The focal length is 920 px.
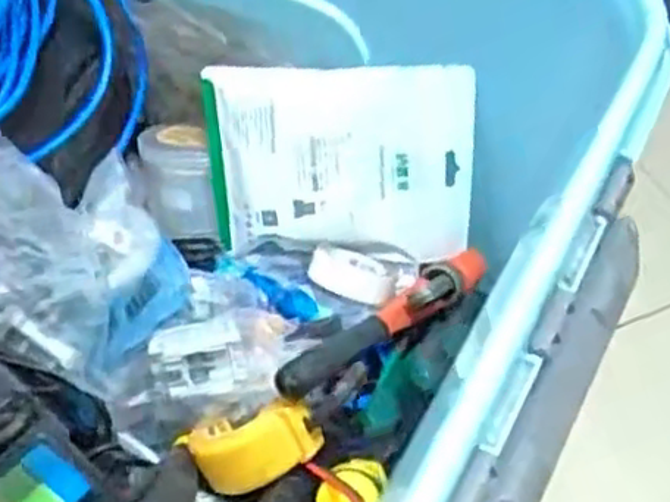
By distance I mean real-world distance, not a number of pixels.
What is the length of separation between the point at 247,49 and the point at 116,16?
0.104 meters

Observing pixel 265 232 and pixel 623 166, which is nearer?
pixel 623 166

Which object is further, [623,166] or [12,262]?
[12,262]

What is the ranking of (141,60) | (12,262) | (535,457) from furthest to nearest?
1. (141,60)
2. (12,262)
3. (535,457)

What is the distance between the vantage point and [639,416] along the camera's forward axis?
90.4 centimetres

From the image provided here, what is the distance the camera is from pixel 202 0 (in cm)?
58.0

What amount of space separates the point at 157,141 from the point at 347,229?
13.9cm

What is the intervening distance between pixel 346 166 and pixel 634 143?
0.691ft

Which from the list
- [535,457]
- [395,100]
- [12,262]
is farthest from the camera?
[395,100]

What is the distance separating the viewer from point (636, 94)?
0.401 metres

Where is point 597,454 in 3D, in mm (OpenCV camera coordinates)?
(258, 201, 920)

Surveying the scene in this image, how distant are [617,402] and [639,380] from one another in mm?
31

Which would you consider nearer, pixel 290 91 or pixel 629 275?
pixel 629 275

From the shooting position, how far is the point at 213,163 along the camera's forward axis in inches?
23.10

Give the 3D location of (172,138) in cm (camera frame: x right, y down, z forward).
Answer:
(-10.7, -7.4, 60.7)

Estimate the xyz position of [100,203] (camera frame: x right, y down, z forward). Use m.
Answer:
(-0.144, -0.029, 0.564)

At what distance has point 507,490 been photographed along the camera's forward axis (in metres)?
0.321

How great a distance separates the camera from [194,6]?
0.585m

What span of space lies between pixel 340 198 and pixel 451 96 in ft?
0.308

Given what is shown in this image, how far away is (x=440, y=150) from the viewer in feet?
1.852

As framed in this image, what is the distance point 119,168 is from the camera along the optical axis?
0.591m

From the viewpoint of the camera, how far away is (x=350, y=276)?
582mm

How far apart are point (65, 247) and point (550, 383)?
26.5 cm
